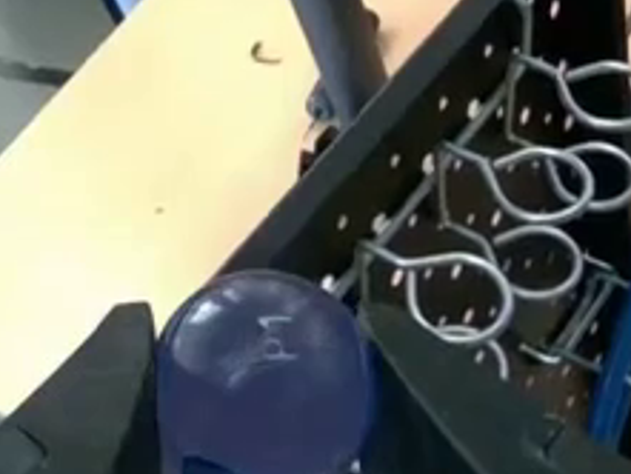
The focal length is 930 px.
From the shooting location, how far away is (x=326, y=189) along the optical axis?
228 mm

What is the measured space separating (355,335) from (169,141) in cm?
109.3

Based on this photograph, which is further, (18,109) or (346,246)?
(18,109)

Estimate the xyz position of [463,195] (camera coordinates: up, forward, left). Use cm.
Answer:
(1.2, 27.2, -4.1)

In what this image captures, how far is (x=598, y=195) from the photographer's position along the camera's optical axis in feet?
1.077

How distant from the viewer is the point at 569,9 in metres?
0.297

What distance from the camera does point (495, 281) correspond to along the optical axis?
27.9cm

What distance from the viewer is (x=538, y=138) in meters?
0.298

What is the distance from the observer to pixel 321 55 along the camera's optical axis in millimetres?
973

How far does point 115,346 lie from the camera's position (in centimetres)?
9.0

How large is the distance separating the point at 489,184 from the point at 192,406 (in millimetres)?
204

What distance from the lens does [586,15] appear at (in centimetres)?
30.6

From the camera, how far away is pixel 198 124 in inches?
45.94

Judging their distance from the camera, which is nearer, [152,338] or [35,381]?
[152,338]

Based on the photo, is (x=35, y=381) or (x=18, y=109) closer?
(x=35, y=381)

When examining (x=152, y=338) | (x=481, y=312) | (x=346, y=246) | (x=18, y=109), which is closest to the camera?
(x=152, y=338)

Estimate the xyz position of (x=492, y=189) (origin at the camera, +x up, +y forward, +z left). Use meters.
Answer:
(0.014, 0.280, -0.050)

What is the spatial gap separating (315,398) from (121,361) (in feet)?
0.061

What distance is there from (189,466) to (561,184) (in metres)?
0.239

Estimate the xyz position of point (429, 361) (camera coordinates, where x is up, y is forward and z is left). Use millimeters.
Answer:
(-12, 92, -10)

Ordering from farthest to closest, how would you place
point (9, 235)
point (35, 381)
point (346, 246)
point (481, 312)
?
point (9, 235), point (35, 381), point (481, 312), point (346, 246)

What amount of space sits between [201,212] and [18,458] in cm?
98.8
